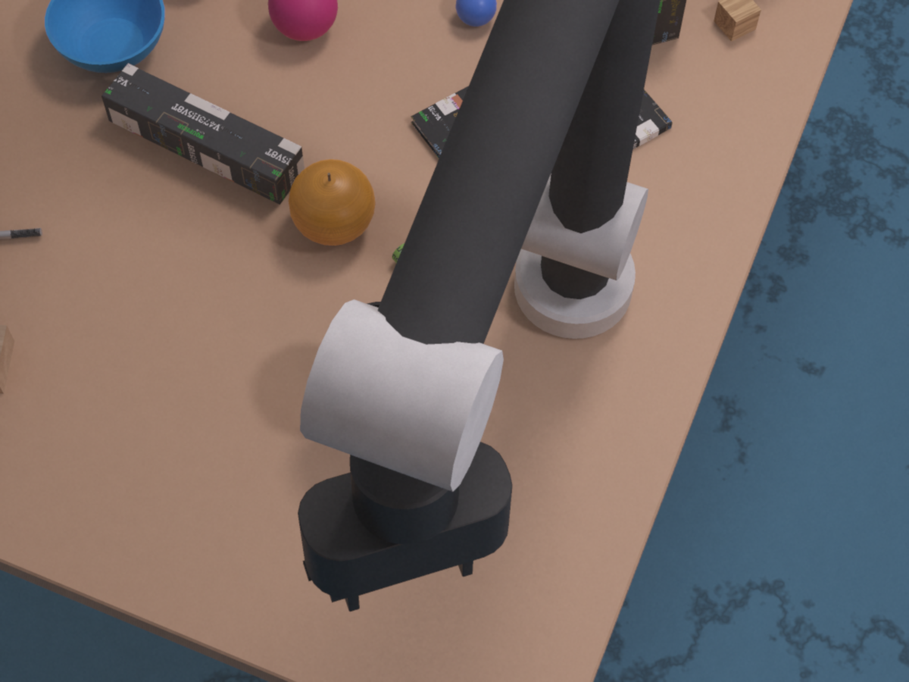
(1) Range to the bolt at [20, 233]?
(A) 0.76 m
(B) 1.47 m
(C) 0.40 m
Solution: B
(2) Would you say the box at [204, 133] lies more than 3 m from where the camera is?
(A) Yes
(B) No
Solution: B
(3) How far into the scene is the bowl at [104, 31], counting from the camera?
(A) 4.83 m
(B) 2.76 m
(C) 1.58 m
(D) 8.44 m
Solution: C
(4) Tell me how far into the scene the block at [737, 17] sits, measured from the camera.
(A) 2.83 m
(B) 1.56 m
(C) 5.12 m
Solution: B
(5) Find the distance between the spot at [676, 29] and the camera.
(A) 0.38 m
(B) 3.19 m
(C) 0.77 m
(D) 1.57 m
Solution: D
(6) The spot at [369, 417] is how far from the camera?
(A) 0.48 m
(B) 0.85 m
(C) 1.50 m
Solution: B
